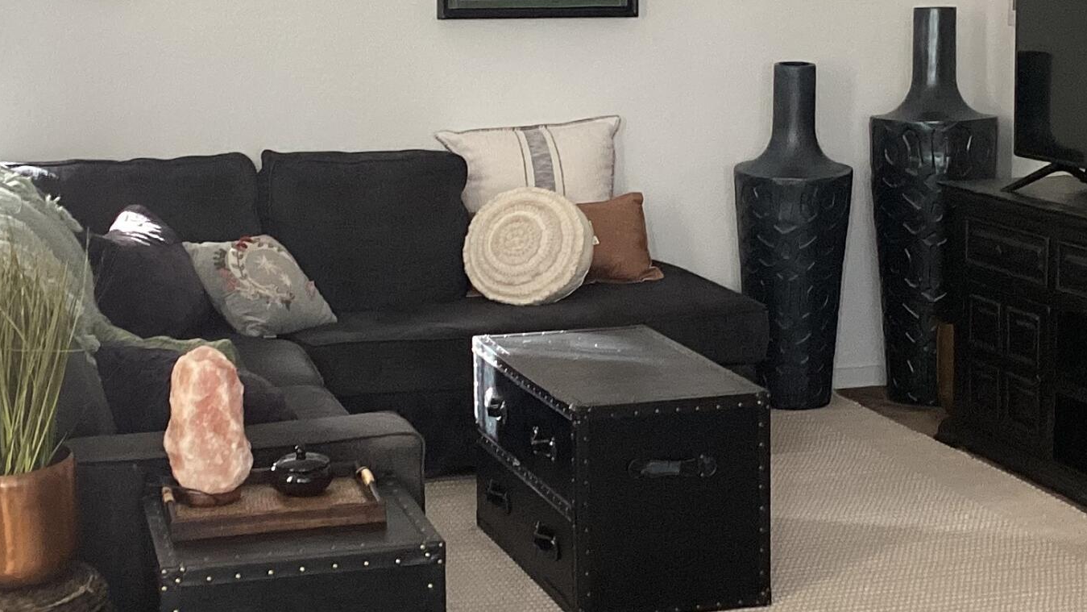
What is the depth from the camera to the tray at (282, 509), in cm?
378.2
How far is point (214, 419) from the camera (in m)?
3.749
